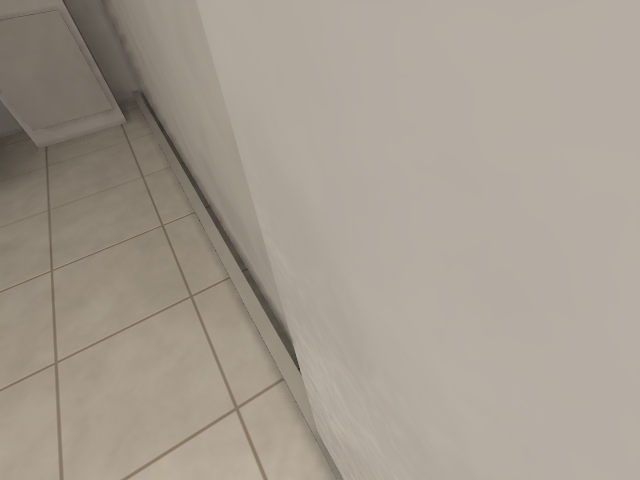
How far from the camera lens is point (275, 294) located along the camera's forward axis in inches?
45.52

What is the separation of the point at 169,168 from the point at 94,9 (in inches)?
63.05

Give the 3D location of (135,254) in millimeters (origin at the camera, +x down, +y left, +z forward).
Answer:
(81, 1027, 1797)

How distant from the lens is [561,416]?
0.088 m

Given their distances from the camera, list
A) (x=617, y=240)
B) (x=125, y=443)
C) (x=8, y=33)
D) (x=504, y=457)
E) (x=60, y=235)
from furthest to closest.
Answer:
(x=8, y=33)
(x=60, y=235)
(x=125, y=443)
(x=504, y=457)
(x=617, y=240)

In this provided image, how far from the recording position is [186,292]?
1603 mm

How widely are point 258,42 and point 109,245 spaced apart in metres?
2.078

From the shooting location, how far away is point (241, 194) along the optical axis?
2.857 ft

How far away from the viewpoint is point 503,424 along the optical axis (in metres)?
0.114

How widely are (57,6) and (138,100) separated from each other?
80.8 centimetres

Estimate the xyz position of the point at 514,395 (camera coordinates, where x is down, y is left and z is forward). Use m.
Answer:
(0.049, -0.061, 0.101)

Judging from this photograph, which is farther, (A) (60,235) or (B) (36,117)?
(B) (36,117)

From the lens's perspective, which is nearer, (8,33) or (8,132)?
(8,33)

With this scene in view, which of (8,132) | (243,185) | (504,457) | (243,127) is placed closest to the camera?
(504,457)

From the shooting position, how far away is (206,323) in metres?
1.480

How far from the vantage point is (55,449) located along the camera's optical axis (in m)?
1.172

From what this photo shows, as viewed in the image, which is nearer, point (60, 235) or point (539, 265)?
point (539, 265)

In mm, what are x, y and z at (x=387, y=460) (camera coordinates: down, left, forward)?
(211, -65, 309)

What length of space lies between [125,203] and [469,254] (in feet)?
7.931

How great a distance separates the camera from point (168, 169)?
2.342 m

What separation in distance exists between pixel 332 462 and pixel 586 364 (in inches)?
45.38

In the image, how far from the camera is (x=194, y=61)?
0.669 m

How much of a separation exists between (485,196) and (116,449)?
1.533 meters
